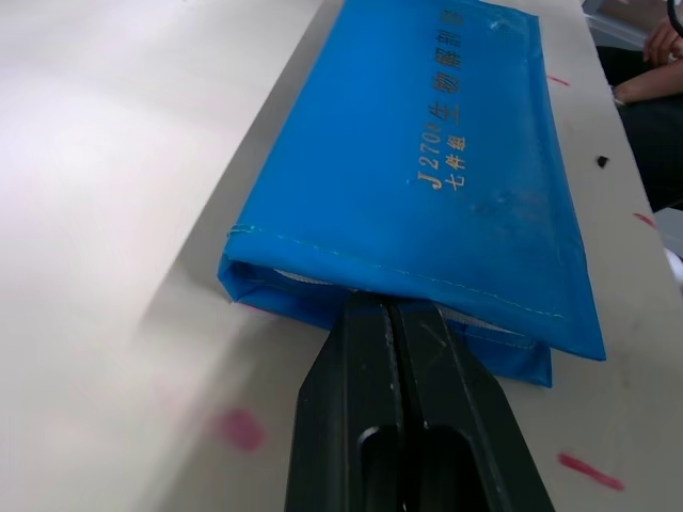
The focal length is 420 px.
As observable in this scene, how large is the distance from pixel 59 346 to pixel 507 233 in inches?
4.01

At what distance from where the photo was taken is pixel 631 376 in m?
0.116

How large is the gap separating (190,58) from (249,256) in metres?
0.105

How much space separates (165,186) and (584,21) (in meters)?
0.309

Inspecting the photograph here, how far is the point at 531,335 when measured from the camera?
0.271ft

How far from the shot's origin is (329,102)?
122mm

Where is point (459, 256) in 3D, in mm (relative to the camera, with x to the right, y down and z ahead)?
(25, 0, 92)

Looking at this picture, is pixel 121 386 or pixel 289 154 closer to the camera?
pixel 121 386

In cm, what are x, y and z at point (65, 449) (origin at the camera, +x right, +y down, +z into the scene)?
(-5.1, 3.5, 7.5)

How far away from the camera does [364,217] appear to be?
0.094 meters

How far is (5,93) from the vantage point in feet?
0.395

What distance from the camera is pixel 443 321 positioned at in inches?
3.00

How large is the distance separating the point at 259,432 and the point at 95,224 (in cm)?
6.4

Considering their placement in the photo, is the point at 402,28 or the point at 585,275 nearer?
the point at 585,275

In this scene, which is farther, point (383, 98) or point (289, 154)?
point (383, 98)

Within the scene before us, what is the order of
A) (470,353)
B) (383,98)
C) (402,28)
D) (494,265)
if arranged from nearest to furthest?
(470,353) < (494,265) < (383,98) < (402,28)

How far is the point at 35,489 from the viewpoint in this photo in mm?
71

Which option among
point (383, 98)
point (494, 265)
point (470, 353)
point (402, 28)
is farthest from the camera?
point (402, 28)

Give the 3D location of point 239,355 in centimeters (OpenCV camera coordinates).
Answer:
(-2.3, 2.2, 9.3)

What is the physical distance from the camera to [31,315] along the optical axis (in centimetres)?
8.7

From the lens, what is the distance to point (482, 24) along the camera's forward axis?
0.175m

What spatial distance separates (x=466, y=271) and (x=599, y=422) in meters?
0.057

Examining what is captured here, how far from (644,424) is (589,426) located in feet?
0.057
